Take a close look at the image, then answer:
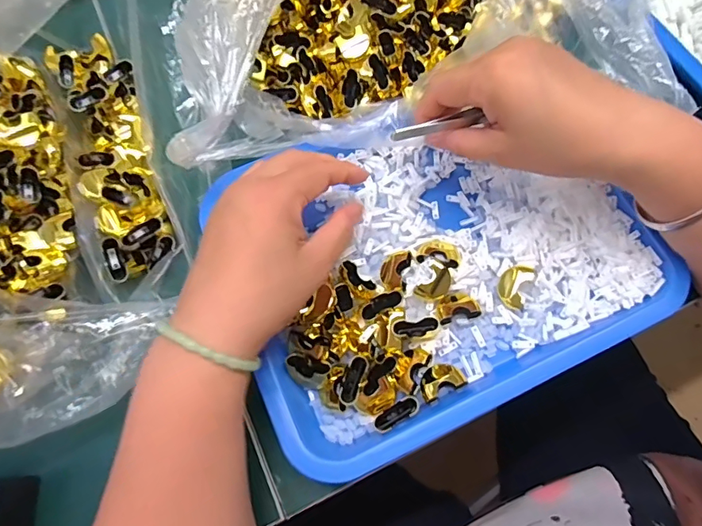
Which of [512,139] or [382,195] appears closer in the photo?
[512,139]

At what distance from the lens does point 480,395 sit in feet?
1.01

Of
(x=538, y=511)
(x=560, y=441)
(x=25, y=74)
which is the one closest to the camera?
(x=538, y=511)

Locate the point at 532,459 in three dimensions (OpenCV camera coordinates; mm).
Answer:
(224, 242, 563)

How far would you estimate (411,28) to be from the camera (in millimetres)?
368

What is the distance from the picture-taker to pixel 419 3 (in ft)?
1.21

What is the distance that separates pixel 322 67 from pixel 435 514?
20.77 inches

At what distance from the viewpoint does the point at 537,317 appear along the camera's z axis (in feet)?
1.03

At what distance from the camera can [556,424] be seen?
561 millimetres

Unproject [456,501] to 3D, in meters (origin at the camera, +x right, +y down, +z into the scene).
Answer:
(0.134, 0.303, 0.589)

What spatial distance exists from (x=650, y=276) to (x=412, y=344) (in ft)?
0.55

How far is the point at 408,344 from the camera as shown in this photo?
1.026 ft

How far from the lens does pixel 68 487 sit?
33.2 centimetres

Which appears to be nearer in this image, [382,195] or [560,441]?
[382,195]

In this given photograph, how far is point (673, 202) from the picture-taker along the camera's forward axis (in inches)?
10.04

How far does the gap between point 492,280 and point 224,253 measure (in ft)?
0.59

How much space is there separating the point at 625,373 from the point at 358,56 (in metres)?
0.47

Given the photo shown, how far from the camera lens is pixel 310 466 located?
282mm

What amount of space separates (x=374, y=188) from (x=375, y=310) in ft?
0.33

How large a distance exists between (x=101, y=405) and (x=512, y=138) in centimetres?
29.4

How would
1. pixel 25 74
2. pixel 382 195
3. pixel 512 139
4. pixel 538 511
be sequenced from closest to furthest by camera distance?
pixel 512 139, pixel 538 511, pixel 382 195, pixel 25 74

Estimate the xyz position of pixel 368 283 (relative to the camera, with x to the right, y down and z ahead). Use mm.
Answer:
(12, 14, 317)

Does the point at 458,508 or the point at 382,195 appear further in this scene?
the point at 458,508
